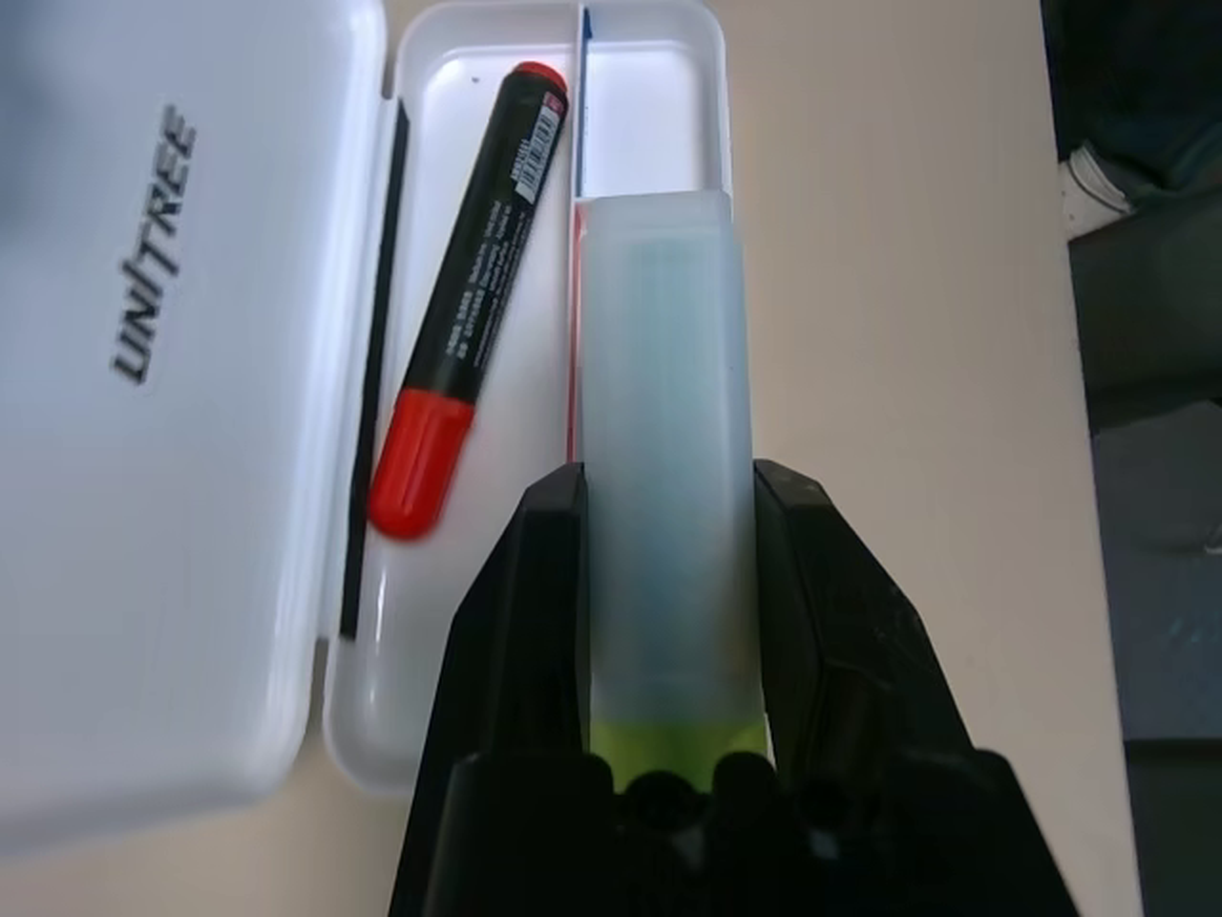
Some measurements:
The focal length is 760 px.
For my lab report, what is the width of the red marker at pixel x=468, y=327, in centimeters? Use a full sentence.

From the image, the width of the red marker at pixel x=468, y=327 is estimated at 1.7 centimeters.

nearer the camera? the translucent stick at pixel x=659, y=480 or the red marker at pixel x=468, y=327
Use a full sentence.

The translucent stick at pixel x=659, y=480 and the red marker at pixel x=468, y=327 differ in depth, and the closer of them is the translucent stick.

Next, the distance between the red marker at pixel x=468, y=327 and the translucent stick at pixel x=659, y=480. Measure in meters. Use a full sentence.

The estimated distance from the translucent stick at pixel x=659, y=480 to the red marker at pixel x=468, y=327 is 0.079 meters.

